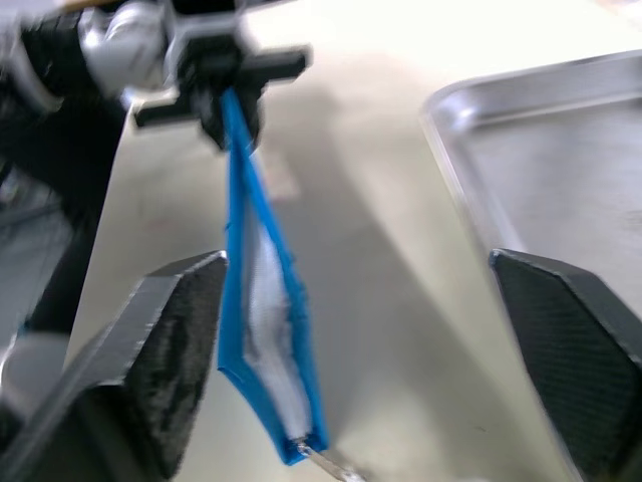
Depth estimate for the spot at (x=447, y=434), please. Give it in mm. 152 mm
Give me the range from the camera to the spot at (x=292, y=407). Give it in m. 0.154 m
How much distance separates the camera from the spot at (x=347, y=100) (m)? 0.351 m
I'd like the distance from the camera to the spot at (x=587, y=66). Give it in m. 0.294 m
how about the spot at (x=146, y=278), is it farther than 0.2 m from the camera No
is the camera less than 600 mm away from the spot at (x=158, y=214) Yes
